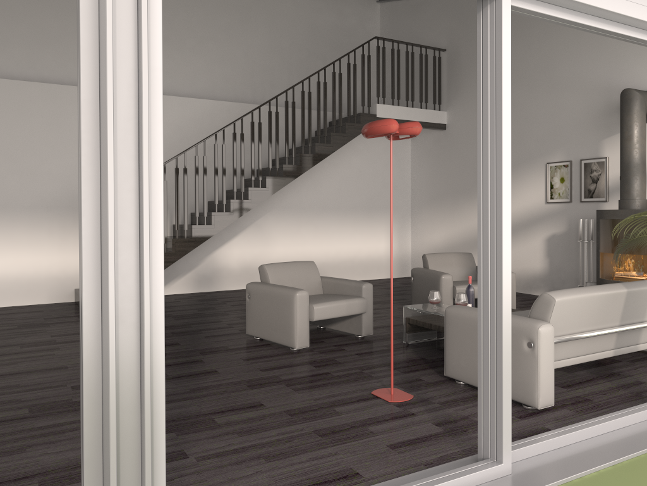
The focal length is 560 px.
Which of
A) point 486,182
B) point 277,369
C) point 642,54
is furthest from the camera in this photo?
point 642,54

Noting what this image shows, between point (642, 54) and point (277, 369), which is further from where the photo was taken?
point (642, 54)

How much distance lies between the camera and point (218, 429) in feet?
10.2

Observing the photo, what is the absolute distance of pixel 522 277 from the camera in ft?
27.8

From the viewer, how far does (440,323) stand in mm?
4864

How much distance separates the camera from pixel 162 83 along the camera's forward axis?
174cm

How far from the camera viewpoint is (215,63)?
9.84 m

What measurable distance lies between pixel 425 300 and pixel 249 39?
6.12 meters

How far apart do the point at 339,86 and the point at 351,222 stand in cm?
251

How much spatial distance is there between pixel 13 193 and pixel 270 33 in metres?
5.30

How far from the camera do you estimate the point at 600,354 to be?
12.5 ft

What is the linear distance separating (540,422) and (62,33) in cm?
857

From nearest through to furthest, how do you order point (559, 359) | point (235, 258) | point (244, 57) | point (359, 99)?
point (559, 359), point (235, 258), point (244, 57), point (359, 99)

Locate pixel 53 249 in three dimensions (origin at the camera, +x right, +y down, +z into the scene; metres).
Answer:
(-3.70, 0.39, 7.68)

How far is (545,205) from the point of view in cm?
809

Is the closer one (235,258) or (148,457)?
(148,457)

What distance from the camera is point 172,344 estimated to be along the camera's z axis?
5.18 metres

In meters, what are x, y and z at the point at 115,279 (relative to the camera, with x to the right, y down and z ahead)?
(-0.62, 0.17, 1.67)

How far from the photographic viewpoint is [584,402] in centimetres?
353

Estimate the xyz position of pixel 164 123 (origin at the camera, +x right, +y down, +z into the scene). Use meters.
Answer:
(-2.39, -1.47, 8.42)

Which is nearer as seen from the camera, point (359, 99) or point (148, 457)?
point (148, 457)

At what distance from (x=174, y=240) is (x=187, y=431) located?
4668 mm

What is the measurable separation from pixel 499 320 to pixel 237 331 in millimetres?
3730
